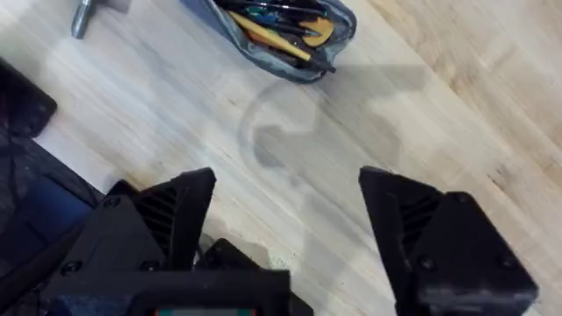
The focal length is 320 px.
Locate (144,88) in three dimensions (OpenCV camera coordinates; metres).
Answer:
(-0.193, -0.089, 0.441)

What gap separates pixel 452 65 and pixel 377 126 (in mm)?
122

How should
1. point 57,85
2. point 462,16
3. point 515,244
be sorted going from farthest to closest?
point 515,244, point 57,85, point 462,16

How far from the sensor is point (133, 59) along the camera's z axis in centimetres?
43.1

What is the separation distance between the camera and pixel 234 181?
1.547 feet

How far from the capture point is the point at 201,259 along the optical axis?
0.50 meters

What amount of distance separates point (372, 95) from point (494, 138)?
17.9 cm

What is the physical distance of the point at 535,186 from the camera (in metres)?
0.46

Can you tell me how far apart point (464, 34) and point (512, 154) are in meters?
0.18

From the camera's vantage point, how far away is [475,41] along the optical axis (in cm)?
40.8

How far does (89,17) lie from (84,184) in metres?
0.24

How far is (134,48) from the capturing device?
1.402 ft

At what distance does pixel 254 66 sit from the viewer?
1.402ft

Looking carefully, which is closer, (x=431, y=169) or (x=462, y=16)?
(x=462, y=16)

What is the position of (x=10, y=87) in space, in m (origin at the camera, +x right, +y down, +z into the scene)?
(-0.373, -0.090, 0.436)

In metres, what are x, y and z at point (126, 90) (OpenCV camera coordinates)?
(-0.218, -0.086, 0.443)

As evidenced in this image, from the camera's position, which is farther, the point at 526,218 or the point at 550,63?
the point at 526,218

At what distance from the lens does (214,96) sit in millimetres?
440

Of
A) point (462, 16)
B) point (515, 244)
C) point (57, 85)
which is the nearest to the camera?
point (462, 16)

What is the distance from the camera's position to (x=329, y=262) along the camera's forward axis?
1.646 ft

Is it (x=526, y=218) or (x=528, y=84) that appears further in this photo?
(x=526, y=218)

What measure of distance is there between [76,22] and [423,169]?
1.666ft

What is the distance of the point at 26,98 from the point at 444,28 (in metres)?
0.56
